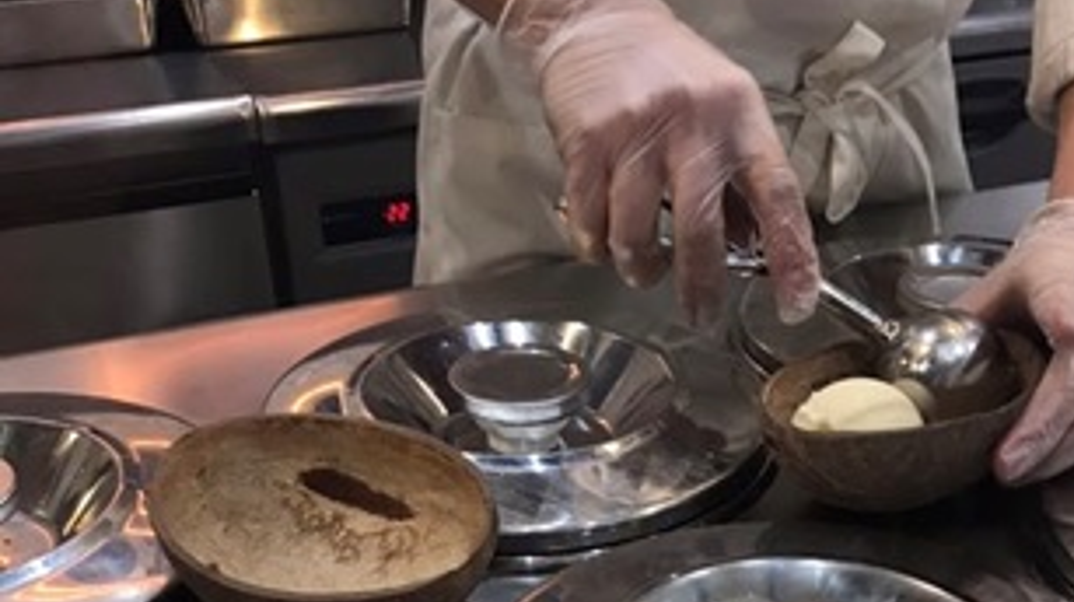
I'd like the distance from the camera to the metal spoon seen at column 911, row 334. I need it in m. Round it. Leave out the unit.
1.06

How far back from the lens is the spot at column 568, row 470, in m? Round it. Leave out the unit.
1.03

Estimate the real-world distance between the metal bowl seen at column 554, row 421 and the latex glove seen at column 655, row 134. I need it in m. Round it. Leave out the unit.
0.15

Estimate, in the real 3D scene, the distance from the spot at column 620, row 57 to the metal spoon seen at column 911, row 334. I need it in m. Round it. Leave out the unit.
0.18

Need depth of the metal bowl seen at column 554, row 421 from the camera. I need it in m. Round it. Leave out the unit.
1.09

